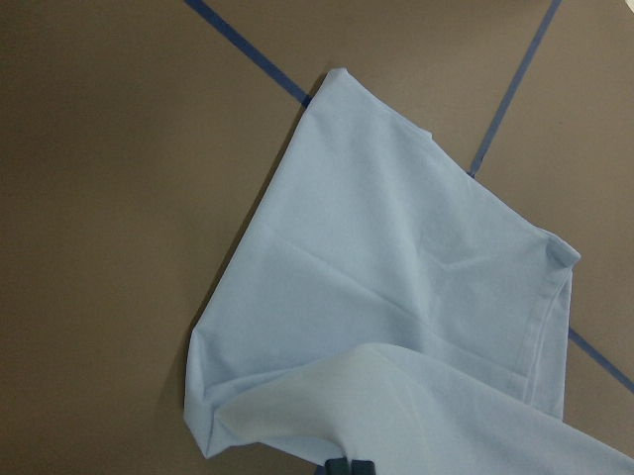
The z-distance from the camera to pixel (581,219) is 18.9 inches.
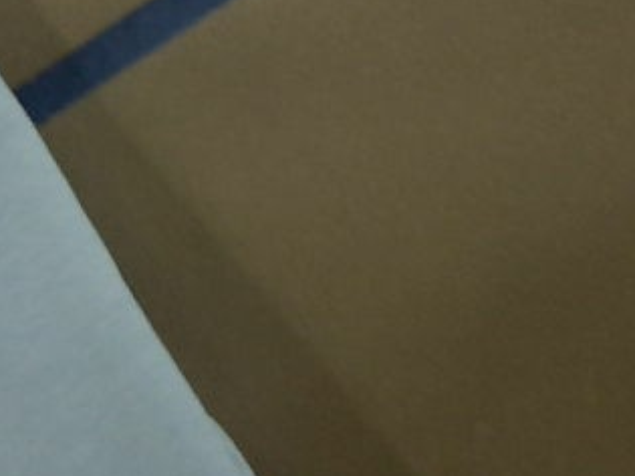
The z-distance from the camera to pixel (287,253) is 7.1 inches.
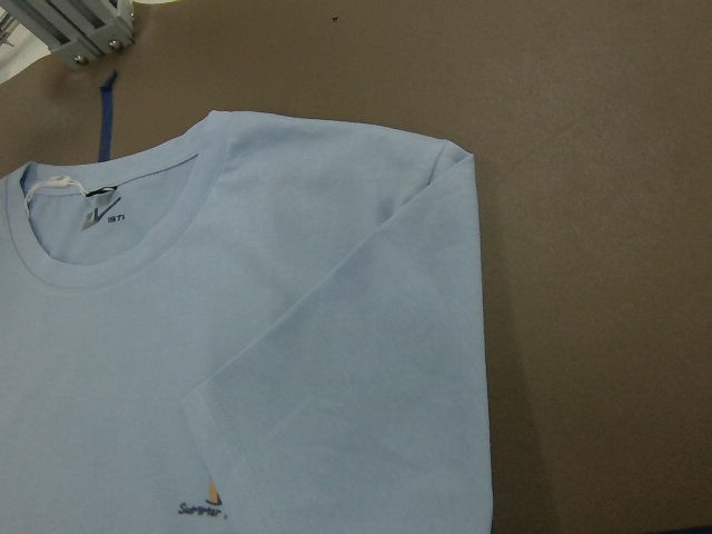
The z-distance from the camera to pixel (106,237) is 13.5 inches.
